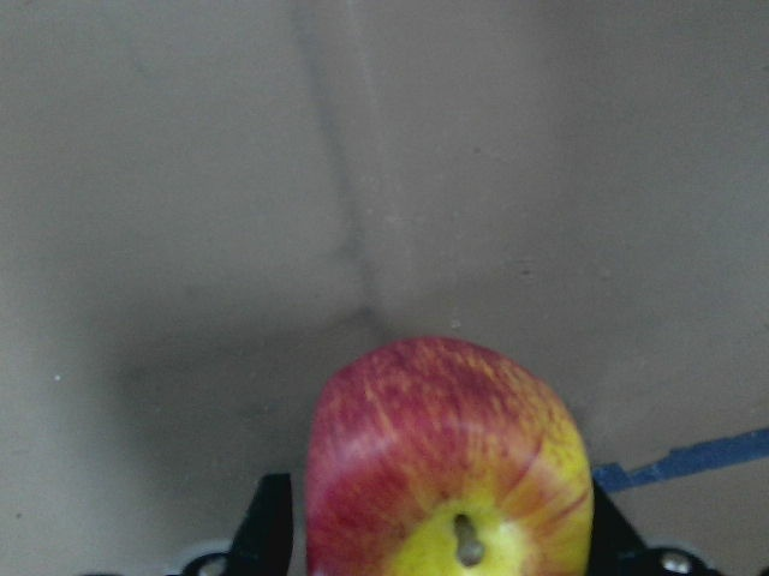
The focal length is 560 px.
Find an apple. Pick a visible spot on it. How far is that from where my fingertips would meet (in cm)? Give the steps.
Where the fingertips would meet: pixel (430, 489), depth ≈ 16.0 cm
Apple: pixel (451, 461), depth ≈ 10.7 cm
Ahead = object depth − fingertip depth = 10.7 − 16.0 = -5.3 cm
Right of the fingertips ≈ 0.0 cm
Down from the fingertips ≈ -2.5 cm
Straight-line distance = √(ahead² + right² + down²) = √((-5.3)² + 0.0² + (-2.5)²) = 5.9 cm
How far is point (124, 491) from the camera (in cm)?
17.7
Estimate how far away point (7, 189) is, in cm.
15.8
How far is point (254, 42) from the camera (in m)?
0.15
